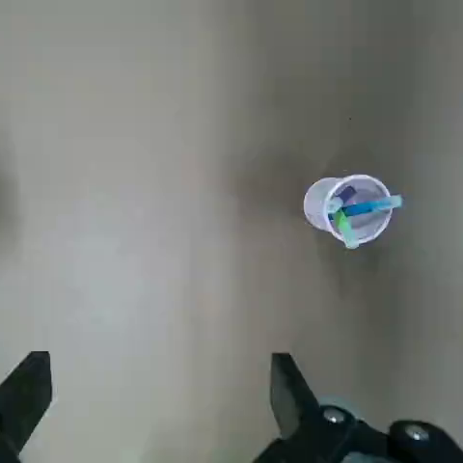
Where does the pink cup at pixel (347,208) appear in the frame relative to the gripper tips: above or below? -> above
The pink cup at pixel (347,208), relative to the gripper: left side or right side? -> right
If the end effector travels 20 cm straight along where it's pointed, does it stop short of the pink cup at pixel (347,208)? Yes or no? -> yes
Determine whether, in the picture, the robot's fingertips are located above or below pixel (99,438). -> above
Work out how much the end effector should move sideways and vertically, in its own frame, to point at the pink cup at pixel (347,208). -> right 23.2 cm, up 4.3 cm
